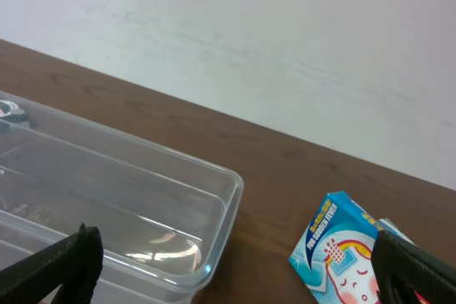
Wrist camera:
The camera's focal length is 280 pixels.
In the pointing direction, the distance still to close between the jaws and the box at (63, 172) is 7.5 inches.
The off-center distance of the box at (63, 172) from the gripper centerline is 7.6 inches to the left.
